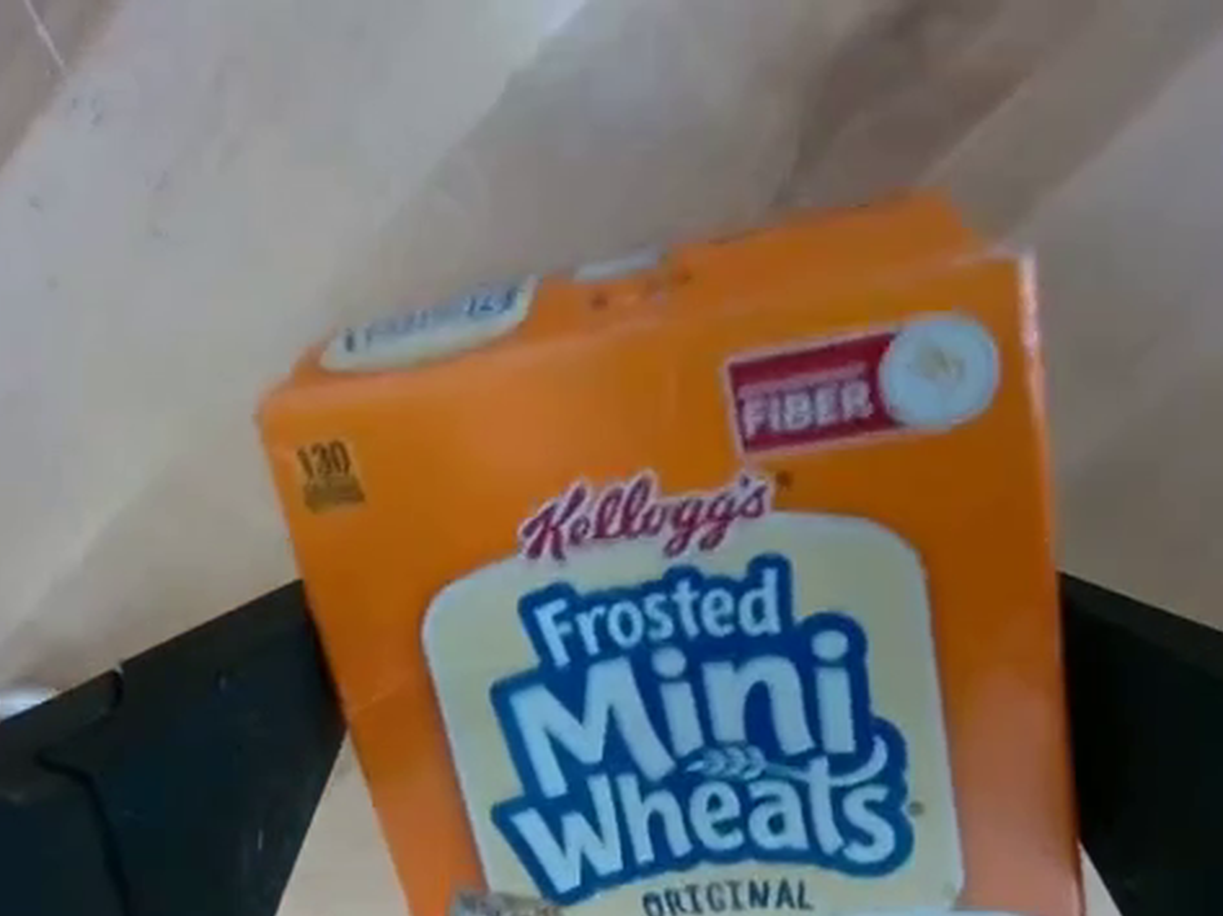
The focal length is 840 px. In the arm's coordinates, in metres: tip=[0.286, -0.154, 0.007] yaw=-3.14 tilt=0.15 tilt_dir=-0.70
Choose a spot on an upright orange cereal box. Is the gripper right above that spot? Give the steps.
Upright orange cereal box: at (673, 596)
Spot straight below the gripper: (696, 600)
Offset right in the picture ≈ -0.002 m
Offset up in the picture ≈ 0.012 m
Picture right, in the arm's axes = (cos(yaw), sin(yaw)) = (cos(-3.14), sin(-3.14)) = (-1.000, -0.002)
Picture up, in the arm's axes = (-sin(yaw), cos(yaw)) = (0.002, -1.000)
Move = offset right × picture right + offset up × picture up = -0.002 × (-1.000, -0.002) + 0.012 × (0.002, -1.000) = (0.002, -0.012) m
Target = tip + move = (0.286, -0.154) + (0.002, -0.012) = (0.288, -0.166) m
Length of the move = √(0.002² + (-0.012)²) = 0.012 m
Lined up (within 0.02 m)? 0.012 < 0.02, so yes
